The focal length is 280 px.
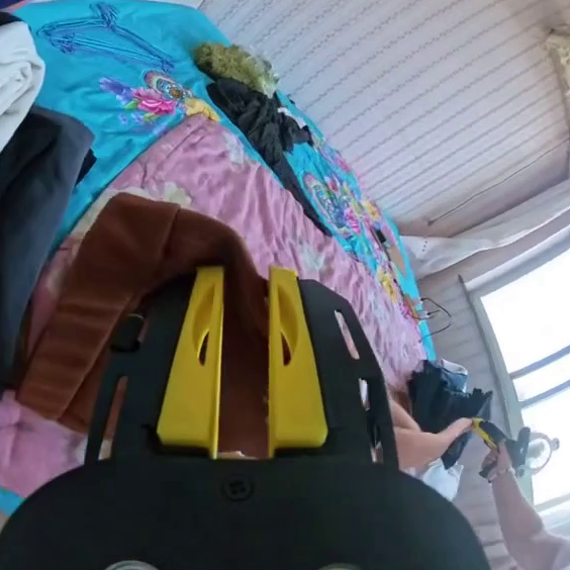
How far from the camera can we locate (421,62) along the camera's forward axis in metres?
1.586

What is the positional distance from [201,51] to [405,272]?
6.527 feet

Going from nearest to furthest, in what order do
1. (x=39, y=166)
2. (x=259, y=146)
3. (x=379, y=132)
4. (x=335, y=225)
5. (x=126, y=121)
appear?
(x=39, y=166)
(x=126, y=121)
(x=259, y=146)
(x=335, y=225)
(x=379, y=132)

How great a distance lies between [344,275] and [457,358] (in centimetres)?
197.7

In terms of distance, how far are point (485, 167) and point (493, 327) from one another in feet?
4.911

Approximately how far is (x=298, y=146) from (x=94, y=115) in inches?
45.78

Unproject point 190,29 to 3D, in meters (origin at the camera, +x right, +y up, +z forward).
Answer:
(-0.445, 1.292, 1.027)

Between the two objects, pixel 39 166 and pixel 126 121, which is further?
pixel 126 121

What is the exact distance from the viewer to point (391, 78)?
1.720 metres

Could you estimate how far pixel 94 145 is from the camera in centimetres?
41.2

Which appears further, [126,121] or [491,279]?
[491,279]

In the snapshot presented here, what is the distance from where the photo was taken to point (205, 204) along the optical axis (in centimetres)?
60.1

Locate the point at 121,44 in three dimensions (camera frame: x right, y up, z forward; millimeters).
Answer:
(-477, 726, 573)

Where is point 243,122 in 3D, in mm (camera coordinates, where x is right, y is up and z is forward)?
(-145, 597, 939)

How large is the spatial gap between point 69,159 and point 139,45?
748mm

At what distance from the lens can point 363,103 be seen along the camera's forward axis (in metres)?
1.903

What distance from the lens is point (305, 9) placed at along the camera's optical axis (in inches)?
54.39

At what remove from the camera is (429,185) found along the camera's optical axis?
7.816 feet

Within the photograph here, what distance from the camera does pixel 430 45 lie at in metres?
1.477

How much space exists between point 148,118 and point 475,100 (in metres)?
2.474

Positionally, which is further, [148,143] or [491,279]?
[491,279]

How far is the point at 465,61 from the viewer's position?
4.937 feet

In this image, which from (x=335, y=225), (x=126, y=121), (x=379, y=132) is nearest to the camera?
(x=126, y=121)
